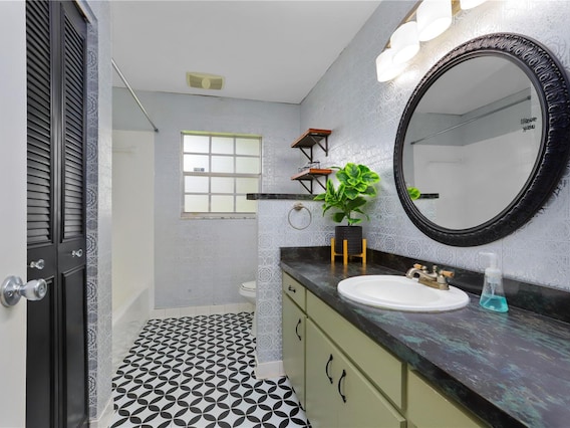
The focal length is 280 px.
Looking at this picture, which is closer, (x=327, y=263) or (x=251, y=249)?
(x=327, y=263)

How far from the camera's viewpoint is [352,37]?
2.08 meters

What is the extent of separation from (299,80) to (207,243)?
1977 mm

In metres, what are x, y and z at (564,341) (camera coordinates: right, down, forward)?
(0.69, 0.32, 0.69)

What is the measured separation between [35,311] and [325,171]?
80.9 inches

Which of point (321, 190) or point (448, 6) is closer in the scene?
point (448, 6)

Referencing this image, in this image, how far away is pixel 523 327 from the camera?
2.54ft

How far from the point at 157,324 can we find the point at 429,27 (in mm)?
3147

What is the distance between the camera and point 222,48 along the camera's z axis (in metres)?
2.23

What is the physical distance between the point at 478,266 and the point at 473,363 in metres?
0.64

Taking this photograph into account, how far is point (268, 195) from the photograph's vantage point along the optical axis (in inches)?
72.0

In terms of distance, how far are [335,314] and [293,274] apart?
1.70ft

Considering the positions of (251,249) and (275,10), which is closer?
(275,10)

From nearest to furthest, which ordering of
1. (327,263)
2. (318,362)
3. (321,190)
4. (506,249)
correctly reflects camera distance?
(506,249) → (318,362) → (327,263) → (321,190)

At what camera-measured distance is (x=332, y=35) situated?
6.80 ft

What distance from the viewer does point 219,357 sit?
2138mm

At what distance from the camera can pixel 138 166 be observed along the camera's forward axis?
116 inches

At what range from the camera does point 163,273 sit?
2995 mm

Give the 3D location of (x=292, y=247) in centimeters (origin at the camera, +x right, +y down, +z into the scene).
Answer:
(5, 23, 189)

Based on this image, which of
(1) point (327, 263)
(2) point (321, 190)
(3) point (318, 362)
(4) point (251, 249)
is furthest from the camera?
(4) point (251, 249)

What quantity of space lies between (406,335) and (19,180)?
988mm

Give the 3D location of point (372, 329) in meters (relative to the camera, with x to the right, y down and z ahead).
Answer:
(0.25, 0.33, 0.79)

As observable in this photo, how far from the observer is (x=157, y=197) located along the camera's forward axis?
9.81 ft
